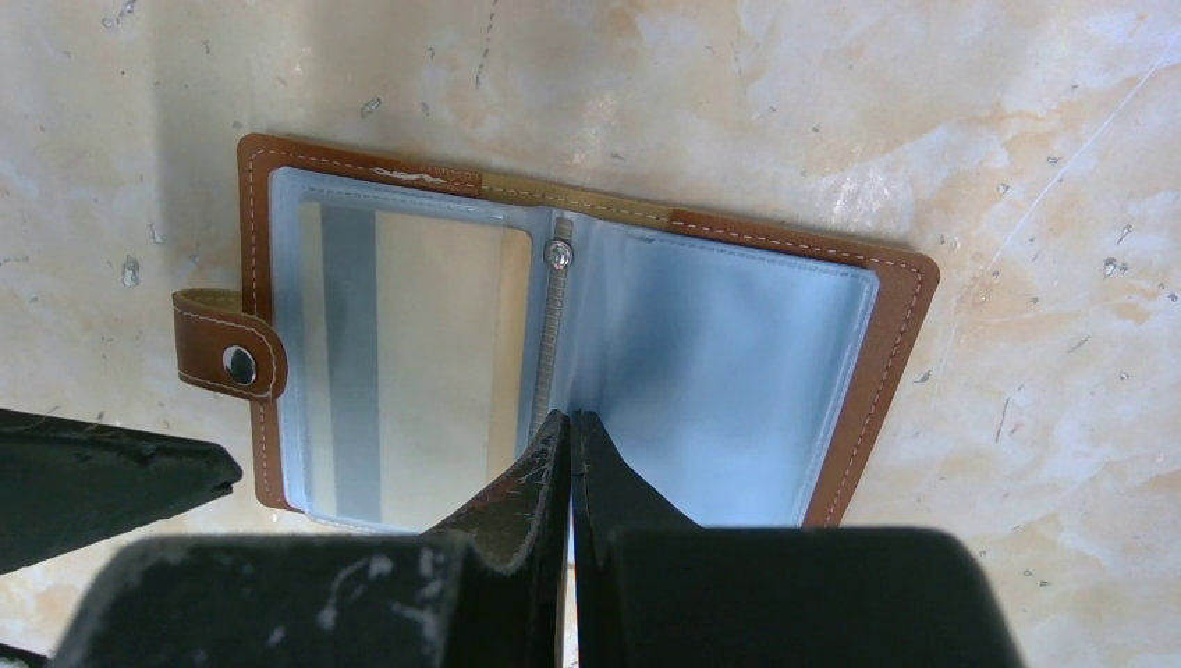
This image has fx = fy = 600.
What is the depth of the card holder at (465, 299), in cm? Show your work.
Real size ≈ 17.3 cm
Edges: (175, 308), (878, 426)
Size in pixels = √((878 − 175)² + (426 − 308)²) = 713 px
Depth = focal length × real size ÷ size in pixels = 600 × 17.3 ÷ 713 = 14.6 cm
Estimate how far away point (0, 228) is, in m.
0.163
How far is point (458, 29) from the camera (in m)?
0.129
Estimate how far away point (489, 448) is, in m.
0.159
